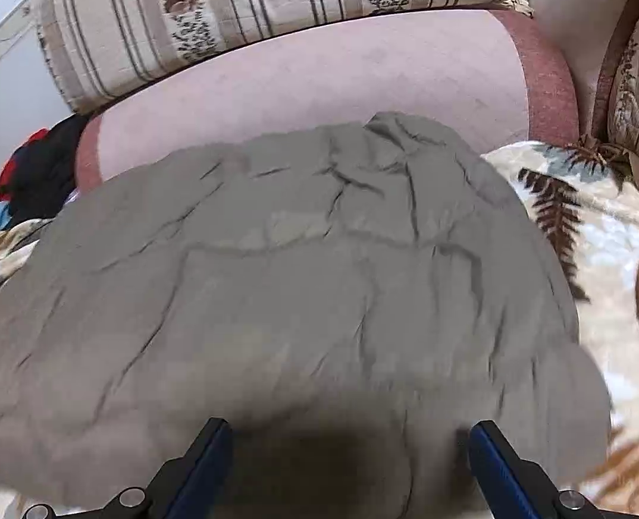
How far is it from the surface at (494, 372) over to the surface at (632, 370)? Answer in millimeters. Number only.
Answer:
150
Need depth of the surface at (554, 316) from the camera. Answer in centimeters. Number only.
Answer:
13
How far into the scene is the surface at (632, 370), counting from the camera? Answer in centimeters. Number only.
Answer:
17
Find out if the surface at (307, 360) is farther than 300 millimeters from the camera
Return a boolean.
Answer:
false
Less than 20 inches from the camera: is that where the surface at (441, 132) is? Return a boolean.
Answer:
true
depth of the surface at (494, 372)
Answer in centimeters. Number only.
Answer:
12
